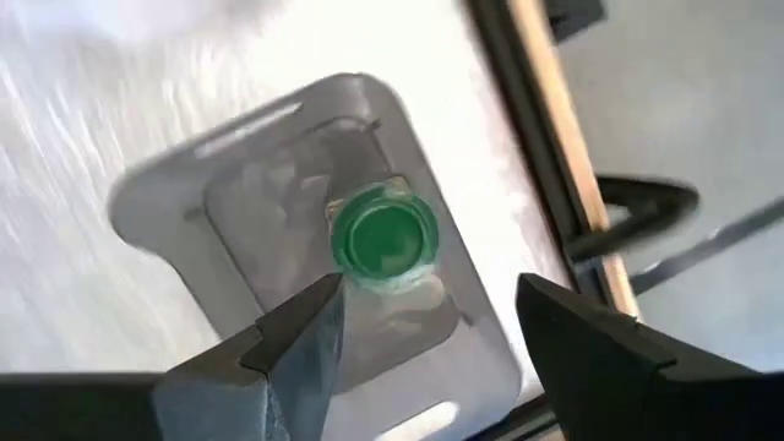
Prompt: Give me the fingertip distance to the grey tray at x=233, y=184. No need to be exact.
Response: Looks like 188 millimetres.

Prompt: Give me the fingertip distance to the green-lidded jar at x=382, y=237. No need to be exact.
Response: Looks like 48 millimetres.

